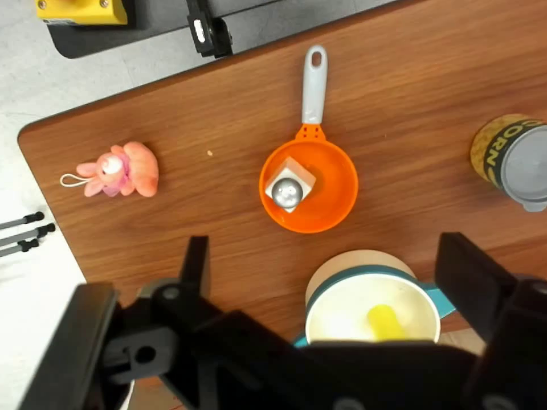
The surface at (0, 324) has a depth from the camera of 1425 millimeters.
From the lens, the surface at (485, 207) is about 424 millimeters away.
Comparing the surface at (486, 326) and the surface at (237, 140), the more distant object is the surface at (237, 140).
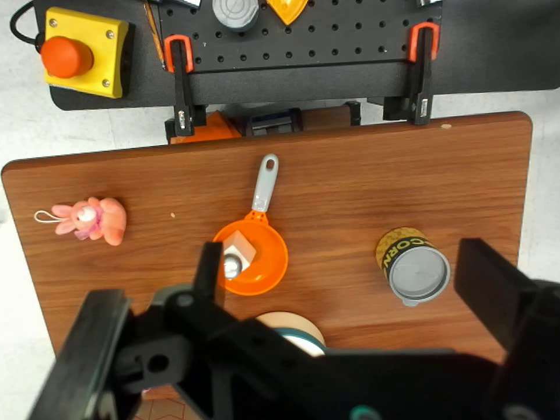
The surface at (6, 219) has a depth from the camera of 1268 millimeters.
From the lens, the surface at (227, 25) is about 443 millimeters away.
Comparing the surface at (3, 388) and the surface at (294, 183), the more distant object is the surface at (3, 388).
